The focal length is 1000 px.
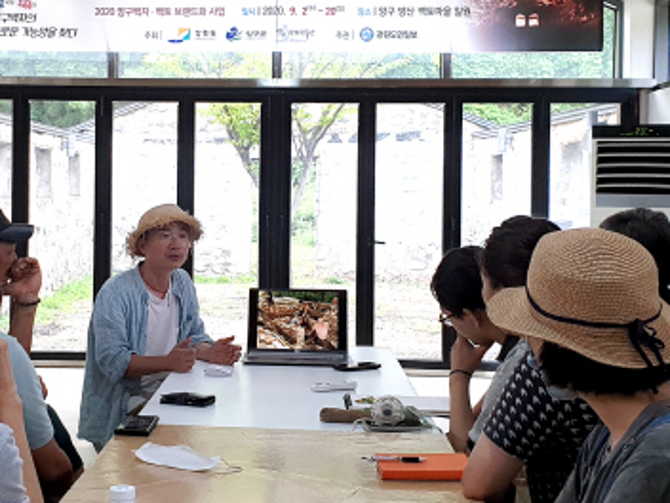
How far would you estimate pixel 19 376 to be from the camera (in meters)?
2.35

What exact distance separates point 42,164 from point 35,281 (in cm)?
451

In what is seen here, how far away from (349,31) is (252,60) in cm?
88

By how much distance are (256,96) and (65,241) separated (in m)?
1.95

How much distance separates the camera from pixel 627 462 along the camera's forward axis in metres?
1.45

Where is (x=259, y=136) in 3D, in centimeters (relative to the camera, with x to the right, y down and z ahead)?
(-60, -92, 796)

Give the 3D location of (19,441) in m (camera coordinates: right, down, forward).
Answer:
(-0.59, 0.35, 1.84)

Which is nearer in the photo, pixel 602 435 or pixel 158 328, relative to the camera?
pixel 602 435

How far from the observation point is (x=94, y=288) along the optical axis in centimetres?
802

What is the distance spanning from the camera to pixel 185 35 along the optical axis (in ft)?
24.2

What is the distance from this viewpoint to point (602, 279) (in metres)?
1.49

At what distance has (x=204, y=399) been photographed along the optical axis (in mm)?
3092

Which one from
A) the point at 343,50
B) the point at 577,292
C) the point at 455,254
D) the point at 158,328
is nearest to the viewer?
the point at 577,292

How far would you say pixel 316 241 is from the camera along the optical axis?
8040 millimetres

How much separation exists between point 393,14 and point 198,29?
1.45 m

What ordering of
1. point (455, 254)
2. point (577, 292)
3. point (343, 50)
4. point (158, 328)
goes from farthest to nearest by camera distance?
point (343, 50) > point (158, 328) > point (455, 254) > point (577, 292)

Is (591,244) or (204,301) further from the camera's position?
(204,301)

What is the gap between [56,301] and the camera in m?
8.08

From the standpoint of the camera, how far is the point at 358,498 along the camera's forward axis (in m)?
2.22

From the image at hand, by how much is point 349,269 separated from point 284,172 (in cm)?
93

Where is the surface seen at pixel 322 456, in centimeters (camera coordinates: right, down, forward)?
(-3, 51, 254)

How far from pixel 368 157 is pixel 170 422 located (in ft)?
17.4

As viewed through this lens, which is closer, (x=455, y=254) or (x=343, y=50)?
(x=455, y=254)
